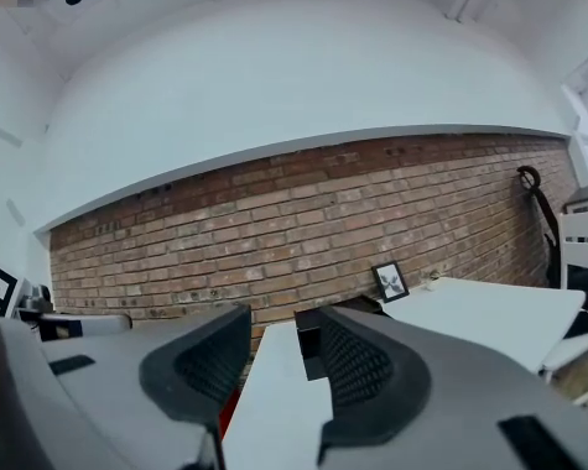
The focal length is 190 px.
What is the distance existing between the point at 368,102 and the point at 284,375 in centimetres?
100.2

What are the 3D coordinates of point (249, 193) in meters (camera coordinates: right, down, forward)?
(-0.192, -0.178, 0.776)

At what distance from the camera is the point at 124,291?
0.728 m

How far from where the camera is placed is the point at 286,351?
49.1 centimetres

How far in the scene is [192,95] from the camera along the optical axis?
2.200 feet

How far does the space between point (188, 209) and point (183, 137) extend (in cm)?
31.9

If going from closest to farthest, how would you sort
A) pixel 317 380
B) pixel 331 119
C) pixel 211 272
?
1. pixel 317 380
2. pixel 331 119
3. pixel 211 272

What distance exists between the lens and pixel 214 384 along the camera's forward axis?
0.077 metres

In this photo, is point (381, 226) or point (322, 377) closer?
point (322, 377)

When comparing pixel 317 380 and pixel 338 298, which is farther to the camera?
pixel 338 298

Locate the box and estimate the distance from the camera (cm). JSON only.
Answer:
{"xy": [311, 333], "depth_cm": 46.9}

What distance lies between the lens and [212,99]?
0.668m

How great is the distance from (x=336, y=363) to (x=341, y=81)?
3.226ft

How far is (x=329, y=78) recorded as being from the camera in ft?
2.226

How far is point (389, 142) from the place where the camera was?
798 mm

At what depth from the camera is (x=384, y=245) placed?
2.468 ft

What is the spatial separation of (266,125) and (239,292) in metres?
0.683

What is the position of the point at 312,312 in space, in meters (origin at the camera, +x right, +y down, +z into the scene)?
(0.060, 0.249, 0.583)
